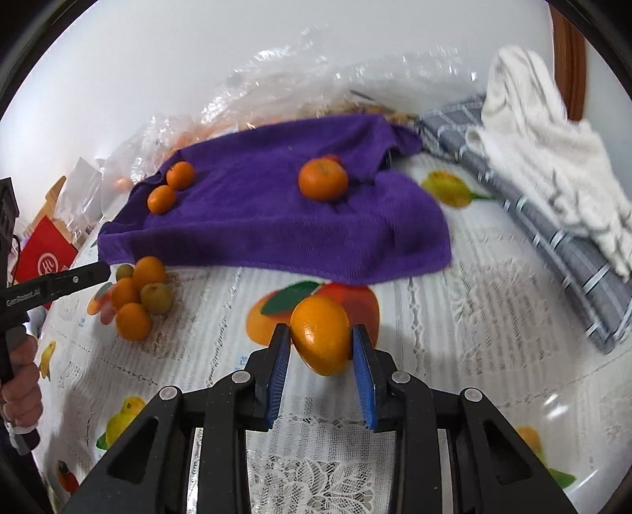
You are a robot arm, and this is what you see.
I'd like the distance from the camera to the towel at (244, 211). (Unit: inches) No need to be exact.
9 in
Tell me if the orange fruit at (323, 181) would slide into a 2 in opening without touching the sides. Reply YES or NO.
YES
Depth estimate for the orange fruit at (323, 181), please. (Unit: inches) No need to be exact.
7 in
